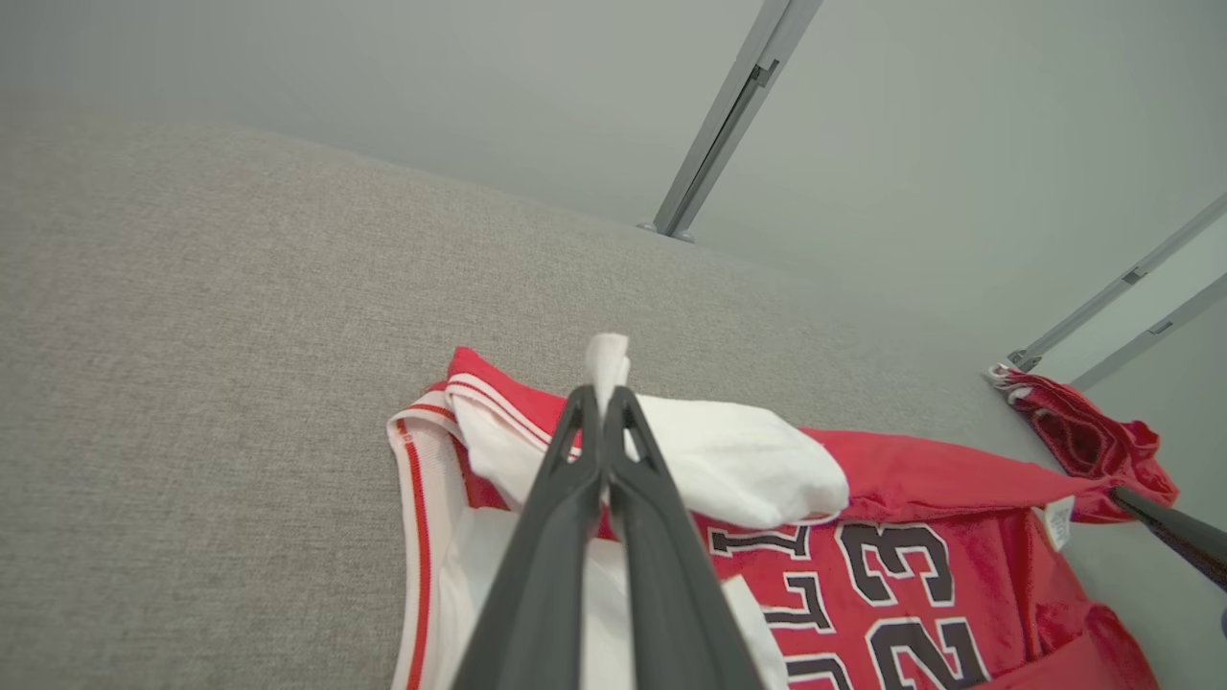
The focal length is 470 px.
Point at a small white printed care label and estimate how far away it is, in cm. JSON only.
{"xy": [1058, 511], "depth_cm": 28.4}
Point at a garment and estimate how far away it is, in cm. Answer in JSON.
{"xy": [917, 592], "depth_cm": 23.8}
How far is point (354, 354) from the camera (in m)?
0.212
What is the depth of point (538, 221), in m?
0.361
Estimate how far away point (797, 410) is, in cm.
30.9
